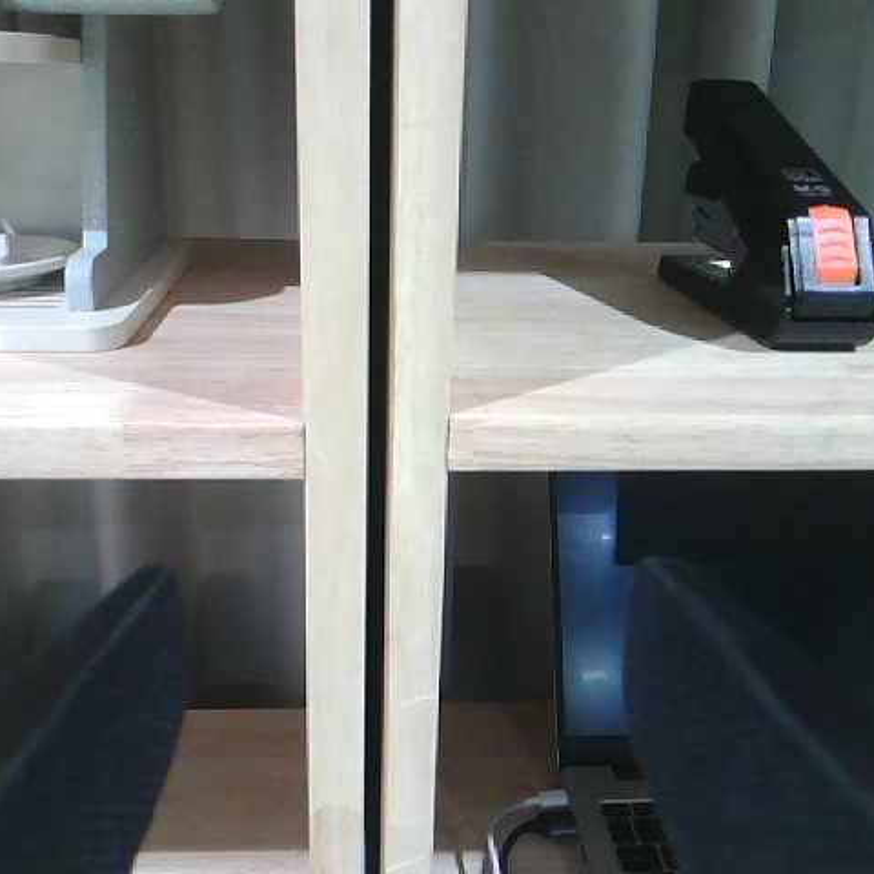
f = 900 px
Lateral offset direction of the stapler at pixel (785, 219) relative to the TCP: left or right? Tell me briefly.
Right for the stapler at pixel (785, 219).
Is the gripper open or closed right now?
The gripper is open, with its two fingers spread wide apart.
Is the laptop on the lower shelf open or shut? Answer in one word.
Open
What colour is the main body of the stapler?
The stapler's body is black.
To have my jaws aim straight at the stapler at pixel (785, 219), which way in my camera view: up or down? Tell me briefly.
Direction: up.
